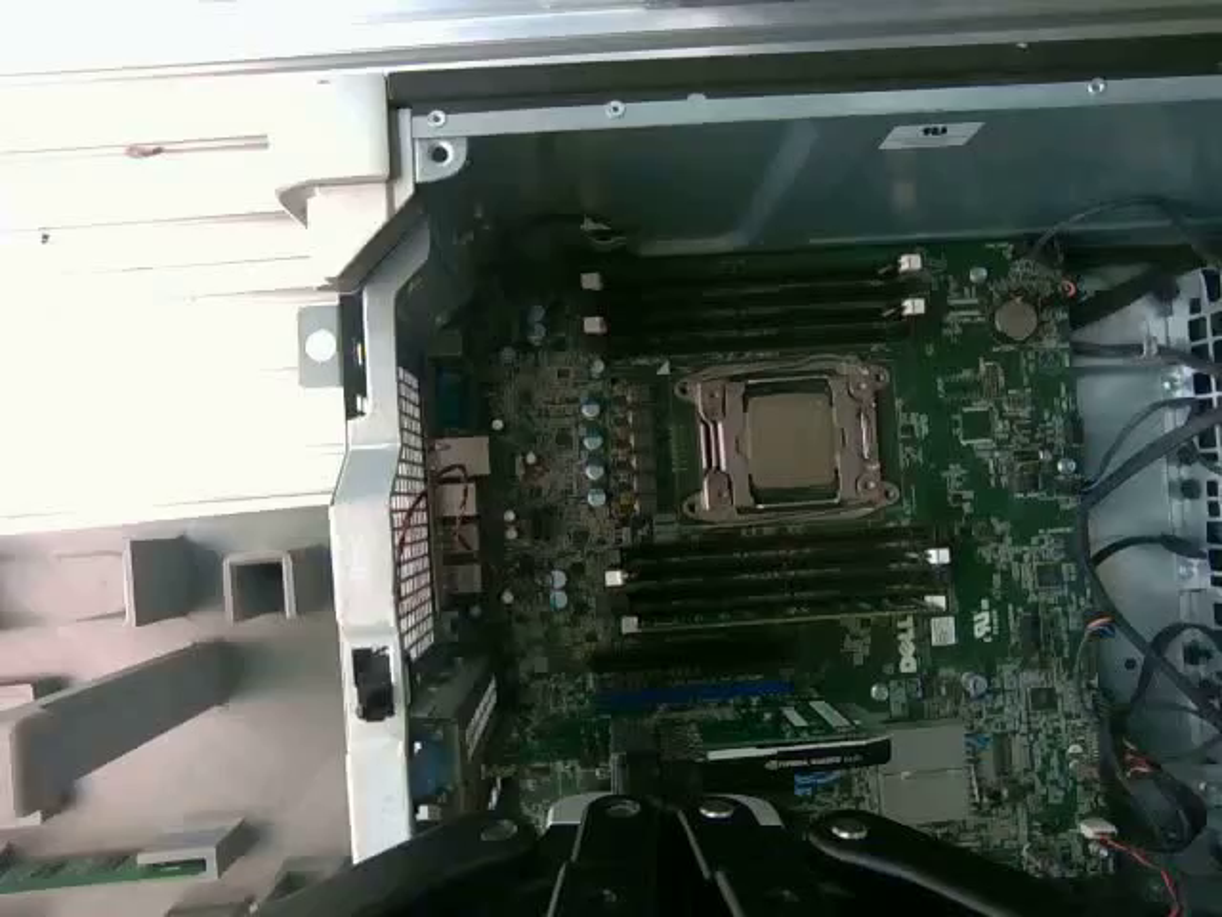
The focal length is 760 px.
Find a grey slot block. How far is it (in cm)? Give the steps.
Pixel: (159, 568)
Edges: (158, 540), (162, 620)
Span in the image = √((162 - 158)² + (620 - 540)²) = 80 px
True span ≈ 3.7 cm
Distance from the camera = focal length × true span / span in the image = 760 × 3.7 / 80 = 35.1 cm
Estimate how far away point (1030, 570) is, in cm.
36.0
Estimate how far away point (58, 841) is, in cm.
35.6
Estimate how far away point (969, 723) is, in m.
0.36
